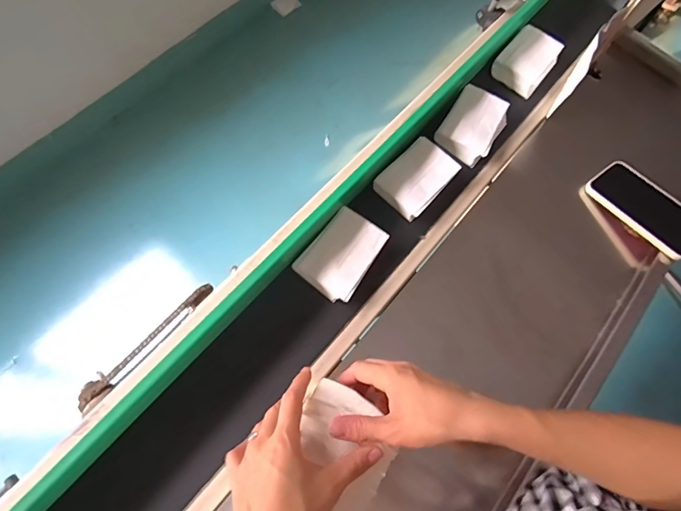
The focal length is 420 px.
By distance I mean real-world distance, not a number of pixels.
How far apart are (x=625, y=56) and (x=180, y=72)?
1989 millimetres

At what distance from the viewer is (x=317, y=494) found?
34.2 centimetres

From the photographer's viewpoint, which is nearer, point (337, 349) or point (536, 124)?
point (337, 349)

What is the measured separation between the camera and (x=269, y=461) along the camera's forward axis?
346mm

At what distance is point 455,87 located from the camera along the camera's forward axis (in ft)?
2.033

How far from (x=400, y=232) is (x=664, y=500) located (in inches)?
14.67

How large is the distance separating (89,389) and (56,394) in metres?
1.551

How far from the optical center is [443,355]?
0.548m

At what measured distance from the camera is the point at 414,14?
212.9cm

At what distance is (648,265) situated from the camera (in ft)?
1.957

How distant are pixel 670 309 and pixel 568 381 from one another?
4.651 ft

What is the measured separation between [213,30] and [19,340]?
5.572 ft

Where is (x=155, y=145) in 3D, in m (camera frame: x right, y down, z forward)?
(-0.917, -0.544, 2.080)

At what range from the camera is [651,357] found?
1.614 metres

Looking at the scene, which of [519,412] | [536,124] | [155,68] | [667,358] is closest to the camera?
[519,412]

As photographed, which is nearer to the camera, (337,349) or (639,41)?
(337,349)

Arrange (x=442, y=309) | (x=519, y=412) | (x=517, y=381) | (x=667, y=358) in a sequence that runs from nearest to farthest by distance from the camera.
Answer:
(x=519, y=412) < (x=517, y=381) < (x=442, y=309) < (x=667, y=358)

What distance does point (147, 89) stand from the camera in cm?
203.8

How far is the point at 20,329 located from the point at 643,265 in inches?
78.34

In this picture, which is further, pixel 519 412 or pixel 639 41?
pixel 639 41

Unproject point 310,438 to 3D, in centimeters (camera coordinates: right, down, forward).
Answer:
(-2.8, 17.2, 39.6)

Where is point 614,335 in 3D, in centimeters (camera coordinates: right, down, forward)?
(34.3, 10.0, 52.6)

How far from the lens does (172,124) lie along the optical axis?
2.175m
